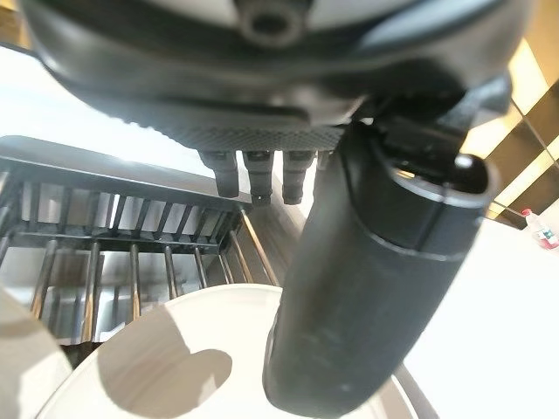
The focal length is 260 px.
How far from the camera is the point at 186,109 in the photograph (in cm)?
5.7

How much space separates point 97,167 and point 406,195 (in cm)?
26.1

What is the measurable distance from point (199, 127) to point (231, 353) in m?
0.173

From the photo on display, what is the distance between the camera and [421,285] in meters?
0.055

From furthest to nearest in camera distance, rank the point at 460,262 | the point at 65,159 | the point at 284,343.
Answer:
1. the point at 65,159
2. the point at 284,343
3. the point at 460,262

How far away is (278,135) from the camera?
0.244 feet

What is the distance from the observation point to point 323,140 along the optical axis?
0.250 ft

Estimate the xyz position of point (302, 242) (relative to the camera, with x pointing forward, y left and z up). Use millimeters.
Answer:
(71, -3, -6)

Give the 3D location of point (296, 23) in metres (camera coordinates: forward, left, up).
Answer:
(0.039, -0.001, 0.029)

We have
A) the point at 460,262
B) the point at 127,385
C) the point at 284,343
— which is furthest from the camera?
the point at 127,385

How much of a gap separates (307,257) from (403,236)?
24 mm

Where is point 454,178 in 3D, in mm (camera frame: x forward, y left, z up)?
(54, -33, 8)

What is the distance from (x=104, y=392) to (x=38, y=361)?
3.3 cm

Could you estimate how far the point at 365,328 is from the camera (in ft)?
0.204

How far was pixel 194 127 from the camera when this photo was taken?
6.7 cm

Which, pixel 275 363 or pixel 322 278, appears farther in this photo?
pixel 275 363

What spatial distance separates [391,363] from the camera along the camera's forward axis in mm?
68

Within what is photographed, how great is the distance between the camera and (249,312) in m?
0.190

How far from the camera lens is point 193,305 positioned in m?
0.170

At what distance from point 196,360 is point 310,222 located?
15.7 centimetres

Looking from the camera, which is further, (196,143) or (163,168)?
(163,168)

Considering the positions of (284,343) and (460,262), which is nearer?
(460,262)

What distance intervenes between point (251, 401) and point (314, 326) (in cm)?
15.4
